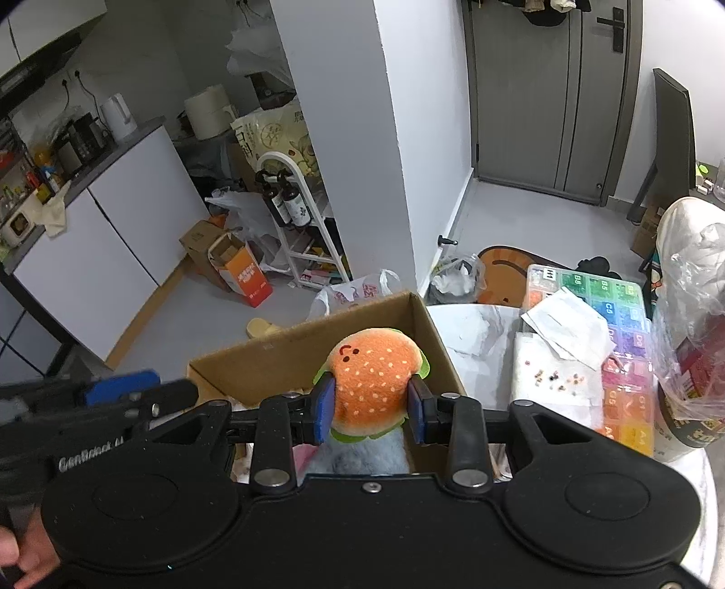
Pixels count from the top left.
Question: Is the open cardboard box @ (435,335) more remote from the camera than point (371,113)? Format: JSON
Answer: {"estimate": false}

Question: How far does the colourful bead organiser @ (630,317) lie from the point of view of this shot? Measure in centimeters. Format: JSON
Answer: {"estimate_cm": 25.0}

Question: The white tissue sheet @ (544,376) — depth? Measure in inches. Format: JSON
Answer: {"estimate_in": 9.0}

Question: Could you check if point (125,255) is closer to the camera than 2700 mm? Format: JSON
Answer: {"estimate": true}

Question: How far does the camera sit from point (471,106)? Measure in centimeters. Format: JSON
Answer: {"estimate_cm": 141.7}

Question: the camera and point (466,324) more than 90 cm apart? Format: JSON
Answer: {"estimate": false}

